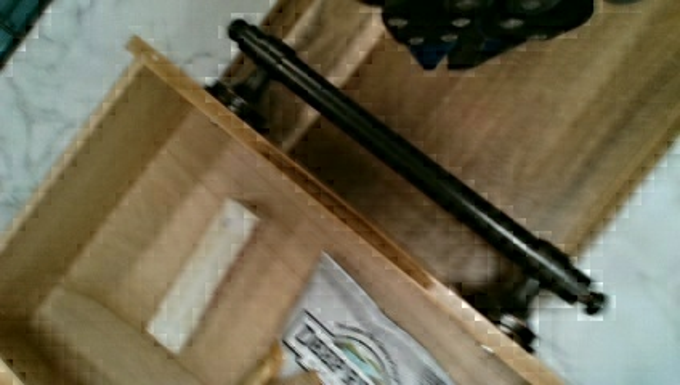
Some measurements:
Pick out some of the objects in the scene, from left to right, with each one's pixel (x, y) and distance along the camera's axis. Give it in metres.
wooden drawer: [93, 255], 0.419 m
white rectangular block: [182, 310], 0.369 m
white plastic bag: [335, 331], 0.350 m

